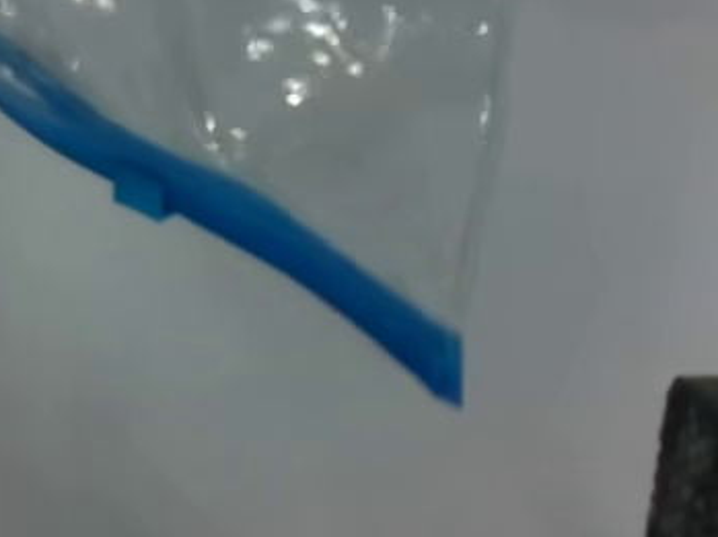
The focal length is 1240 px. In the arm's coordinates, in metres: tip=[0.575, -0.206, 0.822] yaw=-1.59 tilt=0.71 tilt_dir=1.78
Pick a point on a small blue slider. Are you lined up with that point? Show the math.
Small blue slider: pixel (145, 194)
Going straight down, the gripper lands at: (687, 83)
Offset right in the picture ≈ -0.057 m
Offset up in the picture ≈ -0.013 m
Picture right, in the arm's axes = (cos(yaw), sin(yaw)) = (cos(-1.59), sin(-1.59)) = (-0.019, -1.000)
Picture up, in the arm's axes = (-sin(yaw), cos(yaw)) = (1.000, -0.019)
Move = offset right × picture right + offset up × picture up = -0.057 × (-0.019, -1.000) + (-0.013) × (1.000, -0.019) = (-0.012, 0.057) m
Goal = tip + move = (0.575, -0.206) + (-0.012, 0.057) = (0.563, -0.149) m
Distance to move = √((-0.012)² + 0.057²) = 0.058 m
Lined up (within 0.02 m)? 0.058 ≥ 0.02, so no
